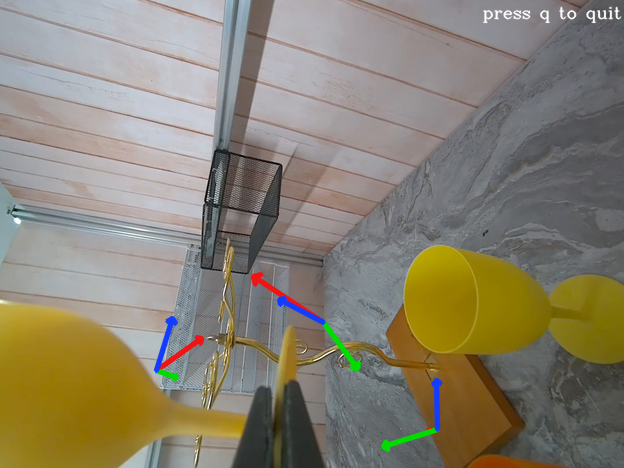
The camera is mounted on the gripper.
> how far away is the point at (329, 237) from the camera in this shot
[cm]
91.9cm
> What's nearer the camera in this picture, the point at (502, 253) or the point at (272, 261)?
the point at (502, 253)
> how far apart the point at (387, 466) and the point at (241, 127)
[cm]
64.0cm
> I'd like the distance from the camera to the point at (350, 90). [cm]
49.2cm
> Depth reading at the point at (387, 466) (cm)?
55.1cm
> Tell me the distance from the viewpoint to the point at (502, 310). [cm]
23.6cm
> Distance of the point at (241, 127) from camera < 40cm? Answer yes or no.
no
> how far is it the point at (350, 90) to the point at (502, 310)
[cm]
37.9cm
